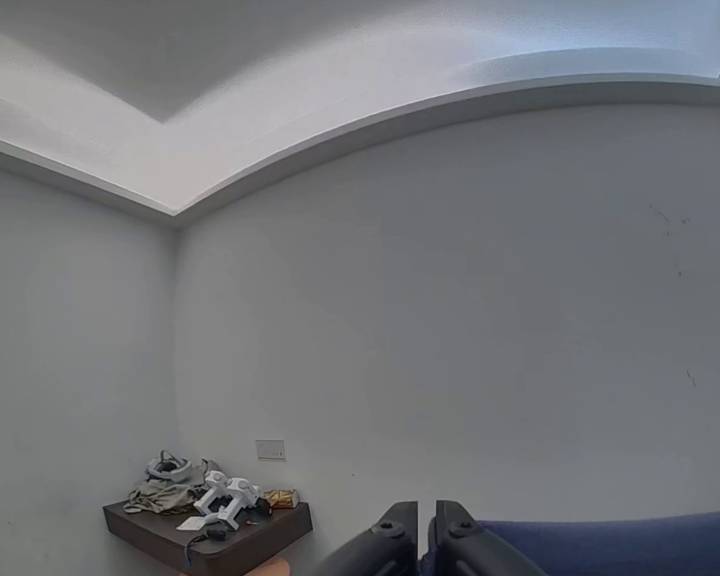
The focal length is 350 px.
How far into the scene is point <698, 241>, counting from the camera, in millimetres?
888 millimetres.
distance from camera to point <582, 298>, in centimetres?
106 centimetres.
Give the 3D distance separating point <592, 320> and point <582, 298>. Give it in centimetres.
9 centimetres.
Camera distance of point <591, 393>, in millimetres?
971 millimetres.
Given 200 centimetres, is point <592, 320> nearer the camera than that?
Yes.
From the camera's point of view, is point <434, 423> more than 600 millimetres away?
Yes.
